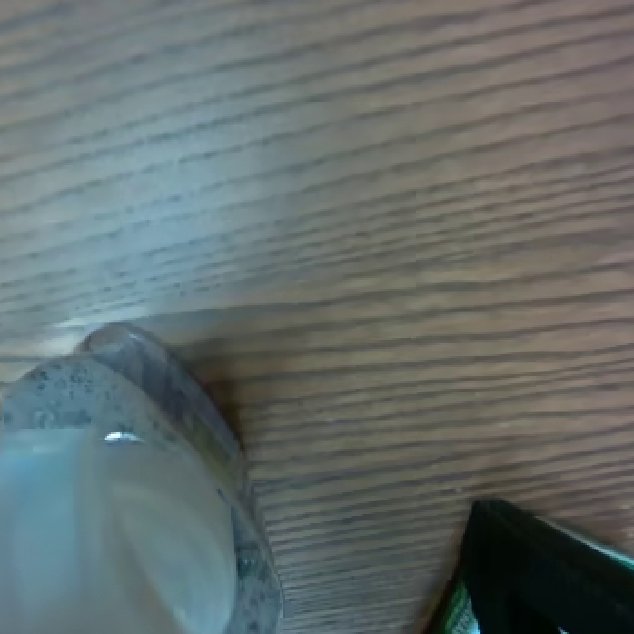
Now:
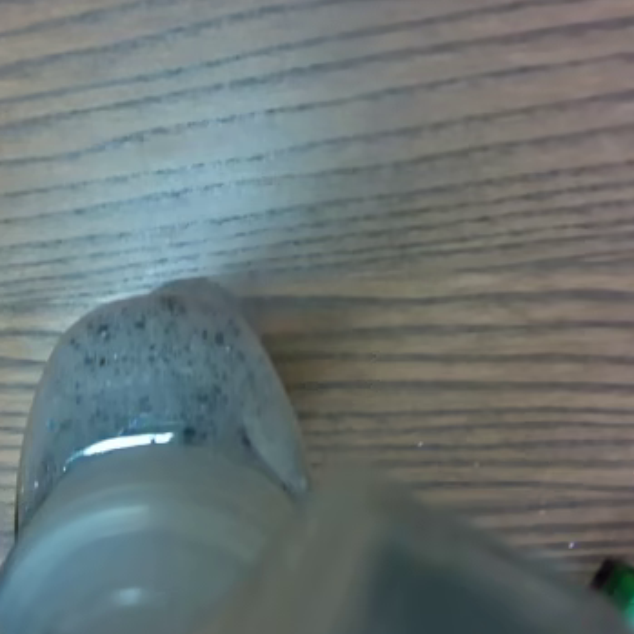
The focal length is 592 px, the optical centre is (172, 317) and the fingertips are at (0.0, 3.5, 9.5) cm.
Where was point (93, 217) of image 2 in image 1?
[45, 258]
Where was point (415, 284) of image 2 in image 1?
[312, 290]
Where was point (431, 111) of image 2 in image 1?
[310, 151]
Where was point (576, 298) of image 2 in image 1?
[441, 291]
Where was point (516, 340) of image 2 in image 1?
[398, 328]
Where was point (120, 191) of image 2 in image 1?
[66, 235]
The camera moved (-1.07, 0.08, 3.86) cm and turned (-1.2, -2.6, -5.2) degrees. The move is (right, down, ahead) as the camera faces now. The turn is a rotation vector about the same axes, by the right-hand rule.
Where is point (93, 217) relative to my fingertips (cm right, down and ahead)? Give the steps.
Same point in image 1: (45, 258)
Lens distortion: small
Corrected for the turn = (45, 258) rotated by (1.2, 2.6, 5.2) degrees = (79, 236)
Parallax in y = 236 - 217 = 19 px
Pixels from centre = 236 - 317 = -81 px
Depth = (focal length × move down - pixels from centre × move ahead) / parallax = (592 × 0.08 - (-81) × 3.86) / 19 = (47.36 - (-312.66)) / 19 = 360.02 / 19 = 18.9 cm
Right of the camera = (x - centre x) × depth / focal length = (93 - 172) × 18.9 / 592 = -2.5 cm
Down from the camera = (y - centre y) × depth / focal length = (217 - 317) × 18.9 / 592 = -3.2 cm
Offset = (right, down, depth) - fingertips = (-2.5, -3.2, 18.9) - (0.0, 3.5, 9.5) = (-2.5, -6.7, 9.4) cm
Would the fingertips close on that exact spot? no
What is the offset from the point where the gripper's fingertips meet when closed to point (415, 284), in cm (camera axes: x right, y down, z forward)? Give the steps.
Same point in image 1: (312, 290)
Lens distortion: small
Corrected for the turn = (312, 290) rotated by (1.2, 2.6, 5.2) degrees = (343, 291)
Parallax in x = 343 - 415 = -72 px
Pixels from centre = 343 - 172 = 171 px
Depth = (focal length × move right - pixels from centre × move ahead) / parallax = (592 × (-1.07) - 171 × 3.86) / (-72) = (-633.44 - 660.06) / (-72) = -1293.5 / (-72) = 18.0 cm
Right of the camera = (x - centre x) × depth / focal length = (415 - 172) × 18.0 / 592 = 7.4 cm
Down from the camera = (y - centre y) × depth / focal length = (284 - 317) × 18.0 / 592 = -1.0 cm
Offset = (right, down, depth) - fingertips = (7.4, -1.0, 18.0) - (0.0, 3.5, 9.5) = (7.4, -4.5, 8.5) cm
Would the fingertips close on that exact spot? no
